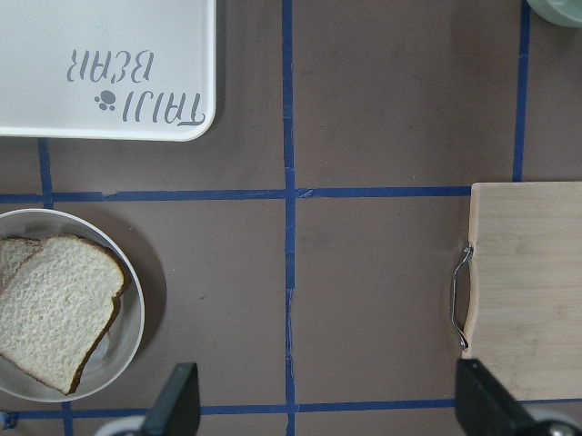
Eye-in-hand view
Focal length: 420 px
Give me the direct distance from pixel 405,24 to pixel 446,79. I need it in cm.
About 6.9cm.
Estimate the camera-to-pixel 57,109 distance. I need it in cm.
About 41.1cm.
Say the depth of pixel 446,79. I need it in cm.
About 42.1cm.
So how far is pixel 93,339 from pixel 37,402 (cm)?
About 12.0cm.
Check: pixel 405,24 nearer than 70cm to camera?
Yes.
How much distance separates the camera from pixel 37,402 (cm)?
About 45.9cm.
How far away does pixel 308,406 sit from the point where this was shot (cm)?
About 46.7cm.
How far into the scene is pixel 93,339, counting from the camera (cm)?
About 42.3cm.
